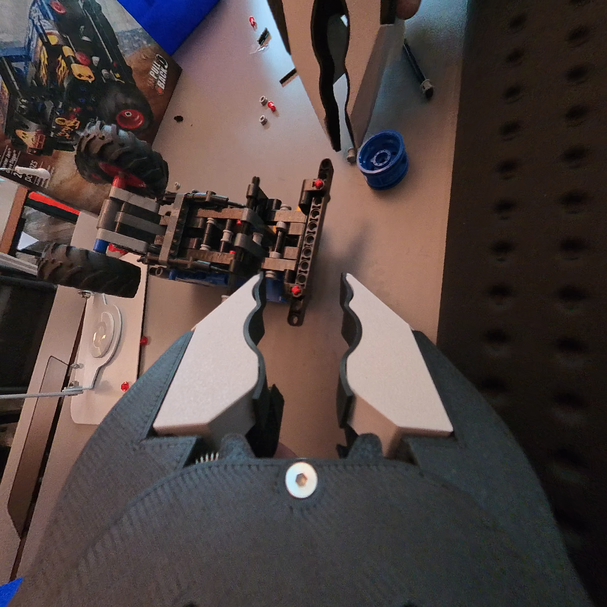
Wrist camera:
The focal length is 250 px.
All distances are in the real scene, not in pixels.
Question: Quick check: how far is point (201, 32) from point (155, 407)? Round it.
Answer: 56 centimeters

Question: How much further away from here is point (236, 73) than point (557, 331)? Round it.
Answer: 21 centimeters

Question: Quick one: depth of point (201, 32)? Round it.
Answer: 39 centimeters

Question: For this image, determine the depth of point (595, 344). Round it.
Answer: 10 centimeters

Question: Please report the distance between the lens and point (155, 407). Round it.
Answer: 7 centimeters

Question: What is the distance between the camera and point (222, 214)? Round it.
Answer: 17 centimeters

